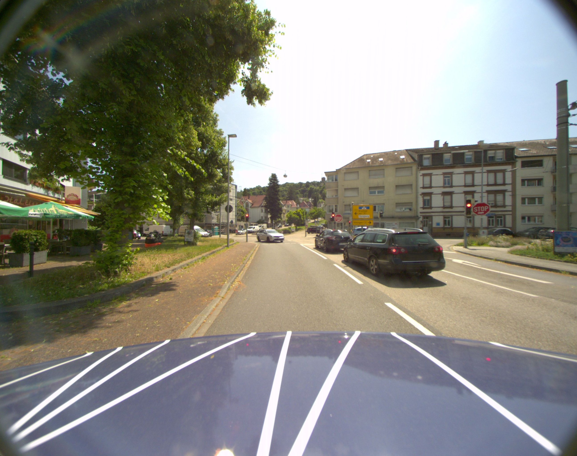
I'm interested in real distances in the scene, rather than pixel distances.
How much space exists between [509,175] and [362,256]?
39.8 meters

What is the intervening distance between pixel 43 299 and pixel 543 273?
13882mm

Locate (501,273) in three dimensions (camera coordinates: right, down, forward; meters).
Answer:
(7.50, 1.52, 7.16)

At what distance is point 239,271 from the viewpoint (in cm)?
756

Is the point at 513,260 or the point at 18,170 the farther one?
the point at 18,170

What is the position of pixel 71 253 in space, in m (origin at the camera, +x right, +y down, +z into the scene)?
(-13.12, 1.41, 12.19)

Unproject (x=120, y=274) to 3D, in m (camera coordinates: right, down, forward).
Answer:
(-4.37, 1.15, 5.24)

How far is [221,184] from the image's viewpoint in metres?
22.5

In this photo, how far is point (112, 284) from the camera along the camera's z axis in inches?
196

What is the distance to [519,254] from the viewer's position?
32.1ft

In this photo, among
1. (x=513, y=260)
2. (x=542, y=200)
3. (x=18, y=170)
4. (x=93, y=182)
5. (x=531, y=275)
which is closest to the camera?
(x=93, y=182)

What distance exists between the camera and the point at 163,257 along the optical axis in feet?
32.2

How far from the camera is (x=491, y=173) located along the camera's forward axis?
103ft

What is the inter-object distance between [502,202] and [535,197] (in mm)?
4221

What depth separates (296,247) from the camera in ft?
56.4

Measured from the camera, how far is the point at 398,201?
3395 centimetres

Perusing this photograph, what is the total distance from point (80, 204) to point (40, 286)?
15977 millimetres

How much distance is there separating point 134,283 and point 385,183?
37055mm

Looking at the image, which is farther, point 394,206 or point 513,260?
point 394,206

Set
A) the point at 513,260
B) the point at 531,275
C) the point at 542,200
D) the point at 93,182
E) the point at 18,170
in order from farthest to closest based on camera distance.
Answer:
the point at 542,200
the point at 18,170
the point at 513,260
the point at 531,275
the point at 93,182

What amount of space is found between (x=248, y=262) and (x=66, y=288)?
624cm

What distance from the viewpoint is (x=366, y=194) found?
35637mm

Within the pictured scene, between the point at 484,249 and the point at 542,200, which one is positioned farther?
the point at 542,200
